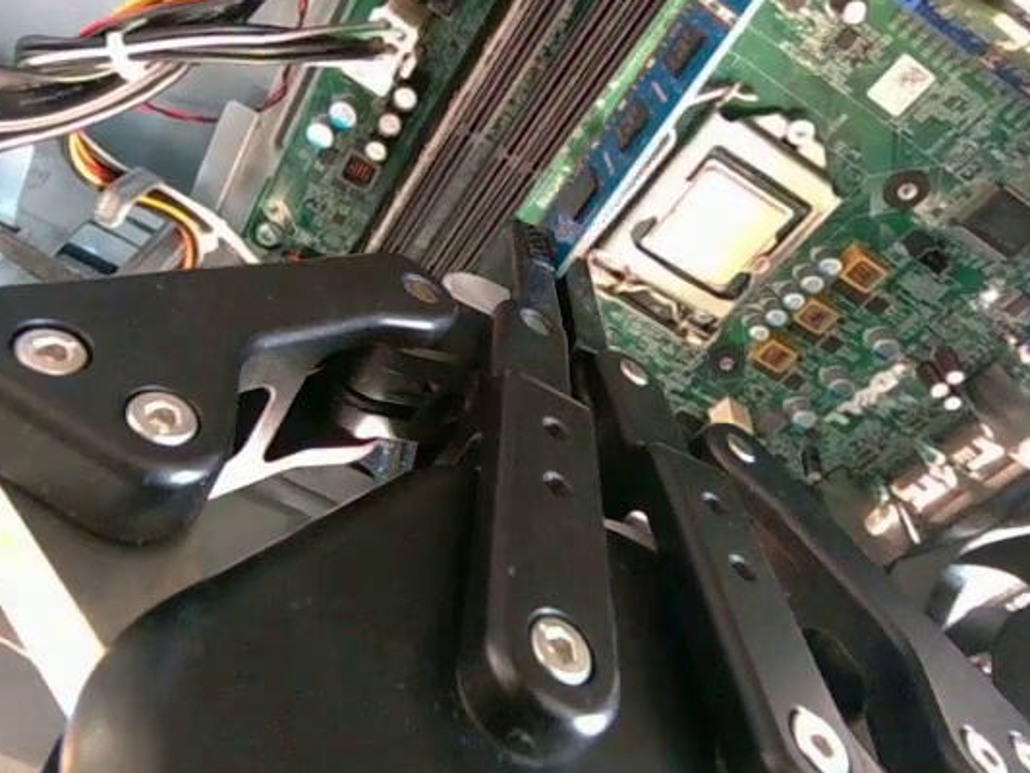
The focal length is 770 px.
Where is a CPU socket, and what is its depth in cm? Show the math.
Position in the image: (737, 200)
Edges: (635, 305), (789, 145)
Size in pixels = √((789 − 635)² + (305 − 145)²) = 222 px
True size ≈ 6.5 cm
Depth = focal length × true size / size in pixels = 770 × 6.5 / 222 = 22.5 cm
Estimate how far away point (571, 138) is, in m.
0.215
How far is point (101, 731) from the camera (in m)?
0.053
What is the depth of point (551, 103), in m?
0.207
